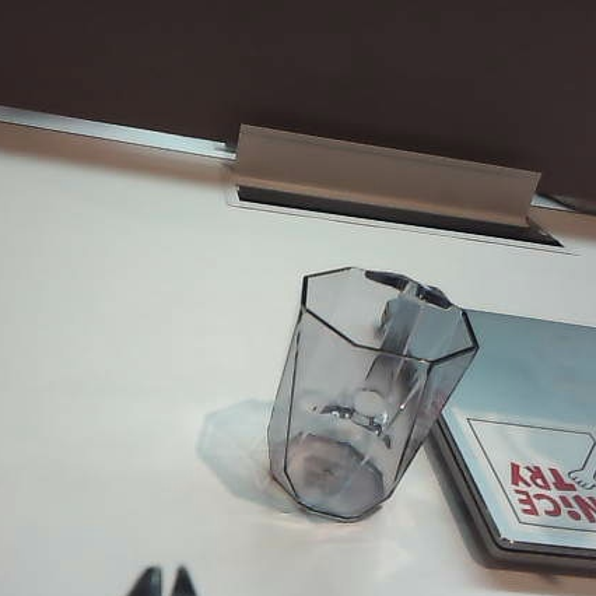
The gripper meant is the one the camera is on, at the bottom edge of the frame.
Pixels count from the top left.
In this image, how far are the gripper's fingertips from the silver laptop (centimetres)? 33.4cm
